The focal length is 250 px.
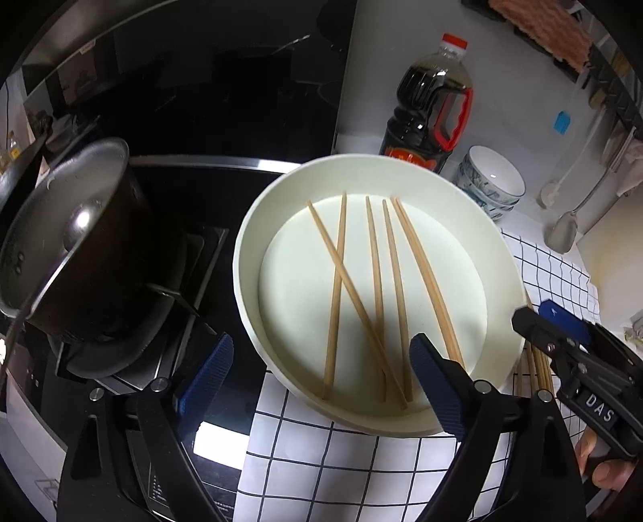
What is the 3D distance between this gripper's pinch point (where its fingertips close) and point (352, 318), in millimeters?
100

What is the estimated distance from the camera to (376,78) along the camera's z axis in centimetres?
28.5

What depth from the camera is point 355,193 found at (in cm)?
30.4

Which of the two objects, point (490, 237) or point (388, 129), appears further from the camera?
point (388, 129)

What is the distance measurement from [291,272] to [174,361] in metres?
0.152

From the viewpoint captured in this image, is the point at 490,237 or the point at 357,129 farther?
the point at 357,129

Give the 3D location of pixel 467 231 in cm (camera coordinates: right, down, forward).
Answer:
(18.7, -4.8, 27.6)

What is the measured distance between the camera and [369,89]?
30.5 cm

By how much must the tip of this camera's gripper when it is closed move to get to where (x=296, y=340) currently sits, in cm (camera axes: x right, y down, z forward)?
(-2.2, 2.8, 7.8)

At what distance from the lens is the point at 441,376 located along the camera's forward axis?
0.077 m

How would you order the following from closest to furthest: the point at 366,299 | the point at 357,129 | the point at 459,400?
the point at 459,400 → the point at 366,299 → the point at 357,129

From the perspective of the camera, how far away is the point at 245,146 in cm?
33.5

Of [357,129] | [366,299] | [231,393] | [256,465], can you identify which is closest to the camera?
[256,465]

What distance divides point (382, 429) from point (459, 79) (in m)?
0.360

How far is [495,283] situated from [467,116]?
21.0 centimetres

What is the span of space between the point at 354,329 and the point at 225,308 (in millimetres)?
132

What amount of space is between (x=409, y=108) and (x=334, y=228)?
179 mm

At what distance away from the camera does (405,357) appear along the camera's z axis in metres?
0.210

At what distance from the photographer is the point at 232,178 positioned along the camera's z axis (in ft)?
1.117

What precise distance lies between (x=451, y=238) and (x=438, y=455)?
26.4 centimetres

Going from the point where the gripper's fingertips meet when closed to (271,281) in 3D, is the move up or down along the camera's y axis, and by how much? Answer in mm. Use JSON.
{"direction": "up", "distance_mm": 23}

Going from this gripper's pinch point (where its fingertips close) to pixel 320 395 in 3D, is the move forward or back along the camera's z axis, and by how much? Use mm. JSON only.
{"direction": "forward", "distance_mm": 54}

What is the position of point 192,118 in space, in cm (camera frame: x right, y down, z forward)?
(-20.0, -23.4, 29.3)

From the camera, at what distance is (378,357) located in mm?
209

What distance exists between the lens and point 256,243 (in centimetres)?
22.3

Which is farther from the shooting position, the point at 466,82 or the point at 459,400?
the point at 466,82

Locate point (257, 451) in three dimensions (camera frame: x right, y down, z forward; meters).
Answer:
(-0.053, 0.152, 0.159)
